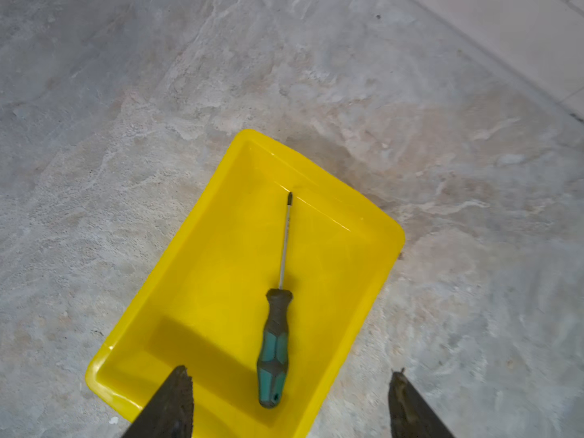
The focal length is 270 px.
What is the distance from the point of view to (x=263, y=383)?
0.270 m

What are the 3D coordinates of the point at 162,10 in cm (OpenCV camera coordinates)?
(-15.7, -23.9, 35.2)

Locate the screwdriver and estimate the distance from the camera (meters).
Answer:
(275, 341), 0.275 meters

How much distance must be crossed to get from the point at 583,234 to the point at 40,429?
65.3cm

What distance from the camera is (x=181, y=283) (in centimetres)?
29.3

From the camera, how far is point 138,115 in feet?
1.084

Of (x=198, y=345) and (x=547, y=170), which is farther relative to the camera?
(x=547, y=170)

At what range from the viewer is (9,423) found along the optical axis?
0.280 metres

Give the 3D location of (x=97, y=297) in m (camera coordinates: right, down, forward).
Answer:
(-0.204, 0.078, 0.299)

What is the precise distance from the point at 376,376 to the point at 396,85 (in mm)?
333

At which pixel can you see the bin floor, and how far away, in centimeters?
(217, 275), 30.3 centimeters

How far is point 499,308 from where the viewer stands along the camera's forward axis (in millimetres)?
309

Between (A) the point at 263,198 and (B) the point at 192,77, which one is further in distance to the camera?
(B) the point at 192,77

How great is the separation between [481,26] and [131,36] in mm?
430

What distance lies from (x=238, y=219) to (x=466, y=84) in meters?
0.341

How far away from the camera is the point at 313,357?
28.4 cm

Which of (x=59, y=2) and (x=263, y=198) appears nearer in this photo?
(x=263, y=198)

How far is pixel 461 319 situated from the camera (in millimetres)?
306

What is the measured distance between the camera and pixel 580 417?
0.292m
